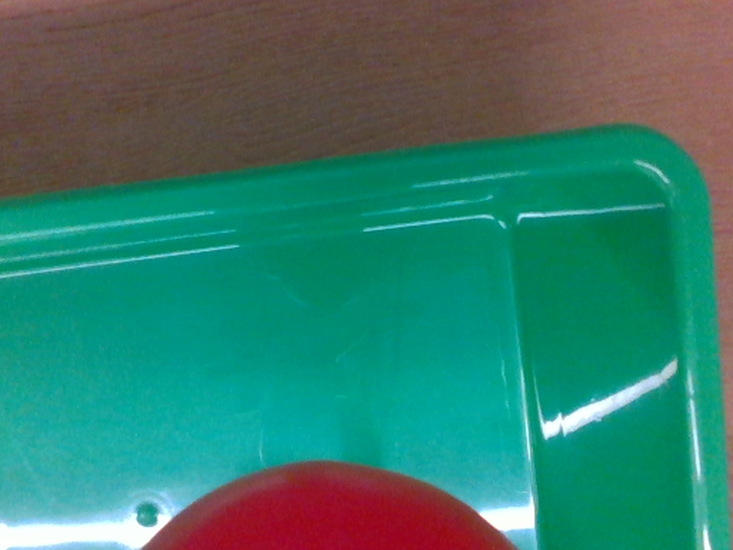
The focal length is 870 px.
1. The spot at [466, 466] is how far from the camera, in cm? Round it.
38 cm
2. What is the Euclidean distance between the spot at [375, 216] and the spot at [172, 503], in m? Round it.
0.15 m
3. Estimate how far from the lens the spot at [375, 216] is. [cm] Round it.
36 cm
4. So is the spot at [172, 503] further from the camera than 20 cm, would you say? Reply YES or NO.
YES
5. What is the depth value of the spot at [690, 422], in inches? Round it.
10 in
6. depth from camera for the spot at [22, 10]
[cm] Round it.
35 cm
